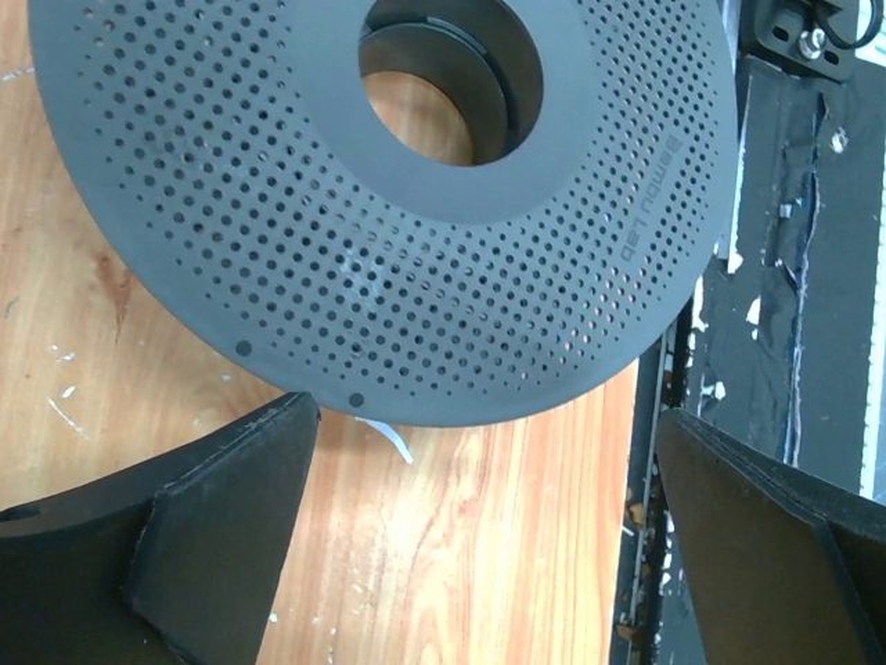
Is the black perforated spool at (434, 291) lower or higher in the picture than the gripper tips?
higher

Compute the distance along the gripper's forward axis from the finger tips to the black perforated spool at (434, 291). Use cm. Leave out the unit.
3.0

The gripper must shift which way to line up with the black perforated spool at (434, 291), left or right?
left

